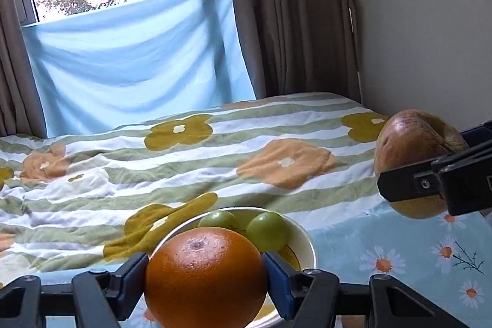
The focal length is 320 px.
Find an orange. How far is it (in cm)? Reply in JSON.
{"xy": [207, 278], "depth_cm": 11.6}
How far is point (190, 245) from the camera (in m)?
0.128
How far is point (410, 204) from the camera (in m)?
0.158
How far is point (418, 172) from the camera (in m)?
0.139
